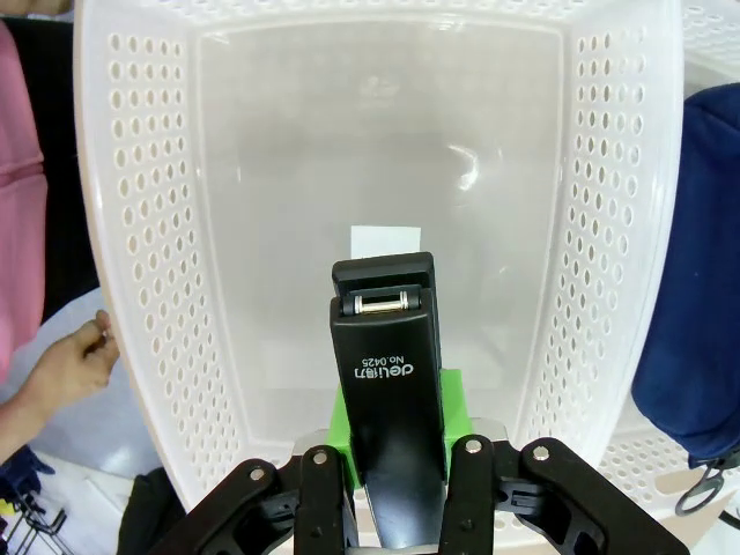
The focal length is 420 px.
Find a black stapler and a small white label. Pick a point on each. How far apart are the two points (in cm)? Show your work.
Black stapler: at (387, 393), depth ≈ 11.3 cm
Small white label: at (385, 239), depth ≈ 21.3 cm
Gap across the image ≈ 5.3 cm
Depth gap = 21.3 − 11.3 = 10.0 cm
Total distance = √(gap across the image² + depth gap²) = √(5.3² + 10.0²) = 11.3 cm
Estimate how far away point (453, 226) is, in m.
0.209
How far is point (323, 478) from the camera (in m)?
0.096
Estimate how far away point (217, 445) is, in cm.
22.8
